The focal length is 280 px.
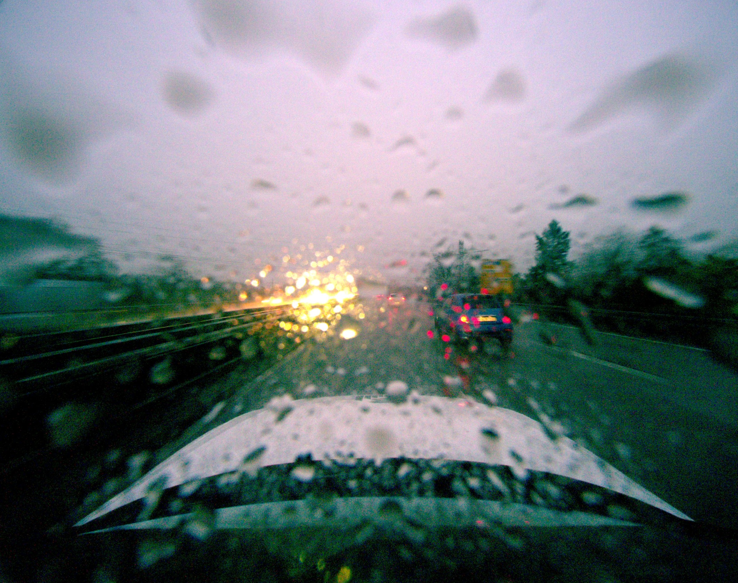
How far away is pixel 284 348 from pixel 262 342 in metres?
0.88

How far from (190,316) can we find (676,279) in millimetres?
27008

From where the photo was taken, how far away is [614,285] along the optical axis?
14.9 meters

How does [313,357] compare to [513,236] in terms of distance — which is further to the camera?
[513,236]

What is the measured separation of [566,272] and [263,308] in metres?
30.6

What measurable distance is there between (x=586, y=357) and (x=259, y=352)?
7.82 meters

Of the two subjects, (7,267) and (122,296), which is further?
(7,267)

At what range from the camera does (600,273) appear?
16.2m

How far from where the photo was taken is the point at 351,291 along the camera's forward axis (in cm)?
5363

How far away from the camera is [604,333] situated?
31.6ft

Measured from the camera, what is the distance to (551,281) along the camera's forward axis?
29.6 meters

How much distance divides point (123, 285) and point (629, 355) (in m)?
13.4

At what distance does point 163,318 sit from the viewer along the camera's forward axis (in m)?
5.73

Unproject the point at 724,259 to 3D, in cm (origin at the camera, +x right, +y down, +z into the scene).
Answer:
(2184, -186, 1723)

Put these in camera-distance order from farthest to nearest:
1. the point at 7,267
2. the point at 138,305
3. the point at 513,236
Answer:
1. the point at 7,267
2. the point at 513,236
3. the point at 138,305

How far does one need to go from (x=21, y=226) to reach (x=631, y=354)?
4960 centimetres

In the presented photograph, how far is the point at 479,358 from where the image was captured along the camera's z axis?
21.6 feet

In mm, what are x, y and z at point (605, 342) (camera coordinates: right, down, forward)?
(6701, 1492, 7996)

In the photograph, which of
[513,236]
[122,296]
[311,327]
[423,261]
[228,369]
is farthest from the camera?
[423,261]

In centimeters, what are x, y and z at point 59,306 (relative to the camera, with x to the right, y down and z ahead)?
(-735, 38, 646)

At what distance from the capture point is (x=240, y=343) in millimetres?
6102

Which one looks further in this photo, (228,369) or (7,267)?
(7,267)

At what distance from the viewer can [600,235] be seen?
94.6 feet
